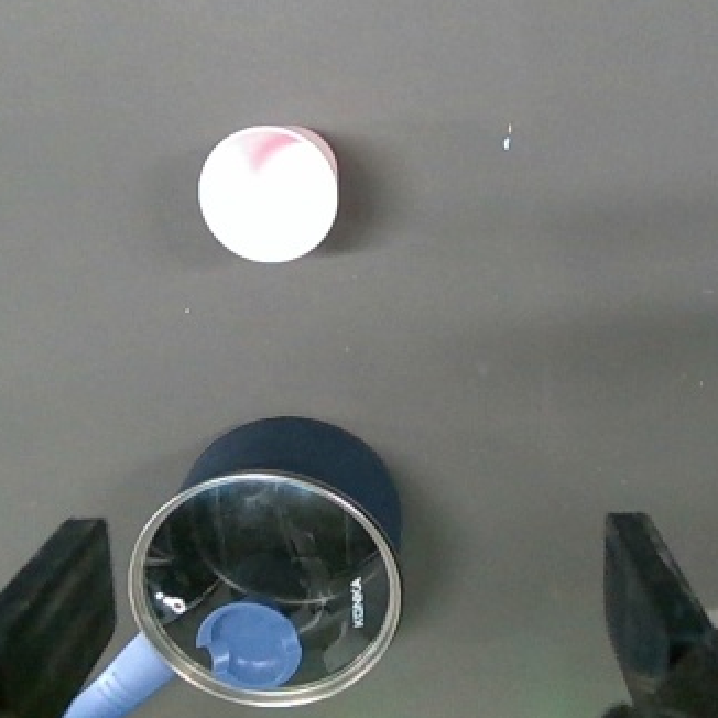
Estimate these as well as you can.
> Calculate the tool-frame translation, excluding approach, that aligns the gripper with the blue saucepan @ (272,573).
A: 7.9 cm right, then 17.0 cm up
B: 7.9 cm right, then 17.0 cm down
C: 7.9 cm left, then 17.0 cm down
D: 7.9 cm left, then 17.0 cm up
C: 7.9 cm left, then 17.0 cm down
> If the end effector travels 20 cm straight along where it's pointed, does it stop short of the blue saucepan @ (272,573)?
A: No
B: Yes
B: Yes
